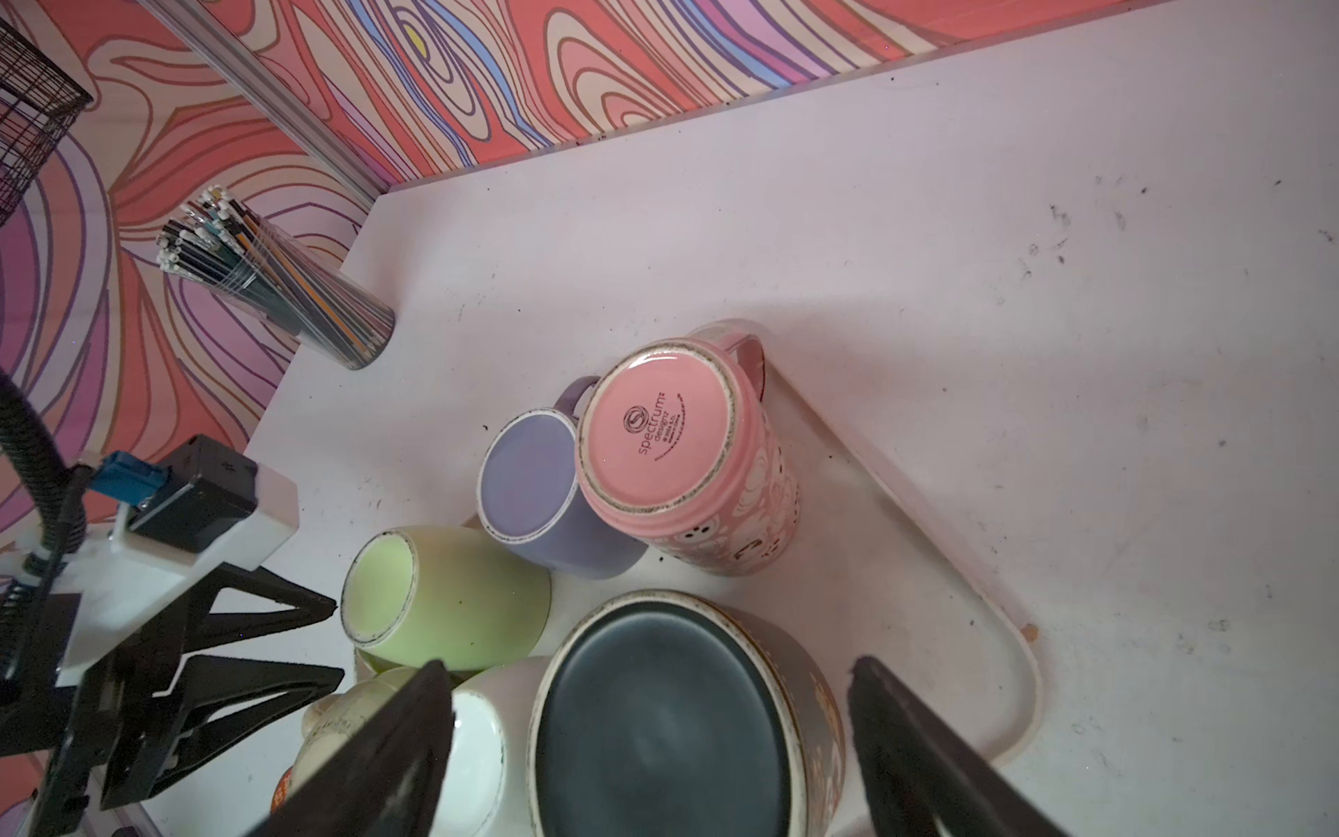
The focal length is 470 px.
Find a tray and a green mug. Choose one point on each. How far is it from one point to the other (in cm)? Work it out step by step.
Tray: at (867, 588), depth ≈ 24.4 cm
Green mug: at (439, 597), depth ≈ 25.3 cm
Offset in the image plane ≈ 22.7 cm
Depth offset = 25.3 − 24.4 = 0.9 cm
Total distance = √(offset in the image plane² + depth offset²) = √(22.7² + 0.9²) = 22.7 cm
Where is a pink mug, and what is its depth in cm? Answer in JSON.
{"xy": [685, 478], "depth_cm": 18.4}
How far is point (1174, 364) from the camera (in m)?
0.23
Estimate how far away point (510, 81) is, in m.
0.53
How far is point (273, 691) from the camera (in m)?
0.23
